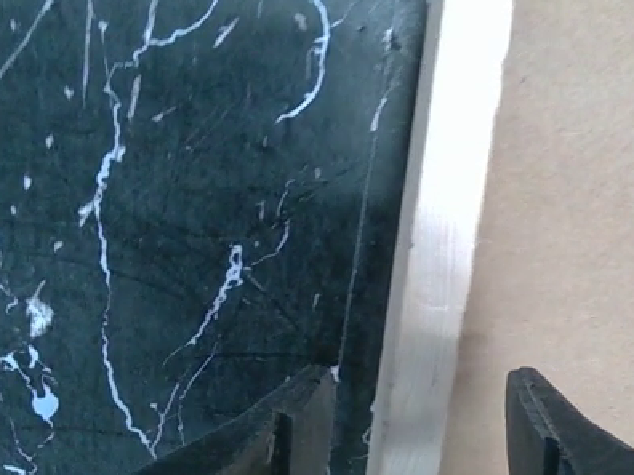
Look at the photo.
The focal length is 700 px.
Which is further off, pixel 309,10 or pixel 529,375?
1) pixel 309,10
2) pixel 529,375
Answer: 1)
Camera-to-pixel 359,456 range?
1) 18.0 centimeters
2) 8.8 centimeters
Answer: 1)
Less than 7 centimeters between the lens and pixel 280,336?
1) No
2) Yes
Answer: 1)
please estimate depth for pixel 0,240
1) 16.9 centimeters
2) 8.1 centimeters
Answer: 1)
